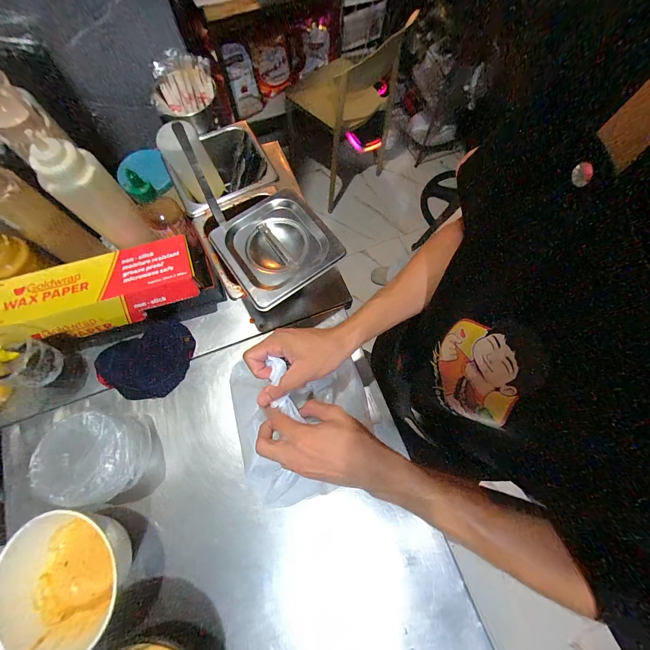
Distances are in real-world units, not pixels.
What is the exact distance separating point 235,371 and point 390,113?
5.654ft

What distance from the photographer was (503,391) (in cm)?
25.7

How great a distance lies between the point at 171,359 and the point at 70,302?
179mm

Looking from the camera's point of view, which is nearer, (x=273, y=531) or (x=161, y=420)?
(x=273, y=531)

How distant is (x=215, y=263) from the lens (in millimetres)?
456

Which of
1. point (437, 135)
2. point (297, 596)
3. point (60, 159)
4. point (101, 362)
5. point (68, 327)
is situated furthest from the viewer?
point (437, 135)

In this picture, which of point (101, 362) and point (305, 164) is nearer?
point (101, 362)

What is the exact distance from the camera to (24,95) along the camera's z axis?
43.4 cm

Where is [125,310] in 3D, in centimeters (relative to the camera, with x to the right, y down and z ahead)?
(-34.8, -2.5, 49.9)

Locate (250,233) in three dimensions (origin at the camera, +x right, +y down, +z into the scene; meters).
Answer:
(-0.125, -0.153, 0.479)

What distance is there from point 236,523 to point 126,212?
54.9cm

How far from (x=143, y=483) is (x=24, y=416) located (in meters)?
0.262

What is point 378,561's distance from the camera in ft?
1.507

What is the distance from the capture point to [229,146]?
0.569 m

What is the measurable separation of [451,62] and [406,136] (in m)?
0.416

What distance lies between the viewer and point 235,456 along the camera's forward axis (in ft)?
1.628

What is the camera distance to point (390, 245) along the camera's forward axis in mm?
1587

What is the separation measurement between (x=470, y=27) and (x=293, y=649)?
1961 mm

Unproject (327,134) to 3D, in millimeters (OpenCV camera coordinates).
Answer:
(16, -1028, 1546)

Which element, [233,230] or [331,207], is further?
[331,207]

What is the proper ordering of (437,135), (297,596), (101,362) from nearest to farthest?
(297,596)
(101,362)
(437,135)

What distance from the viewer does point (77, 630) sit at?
38.0cm

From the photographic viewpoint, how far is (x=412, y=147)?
5.605 feet
